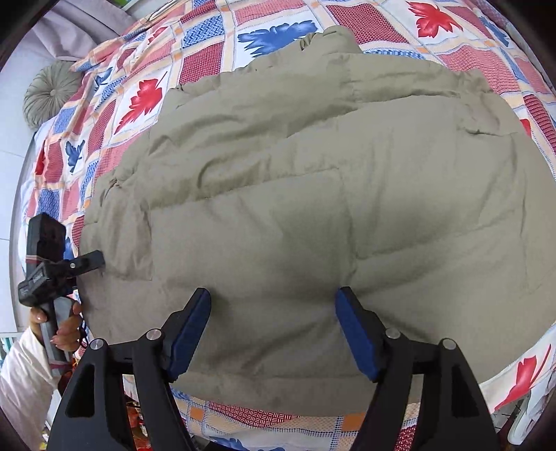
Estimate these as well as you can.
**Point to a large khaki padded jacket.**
column 312, row 215

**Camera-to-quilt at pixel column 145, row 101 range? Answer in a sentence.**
Relative to the camera, the quilt at pixel column 145, row 101 sits at a depth of 0.312 meters.

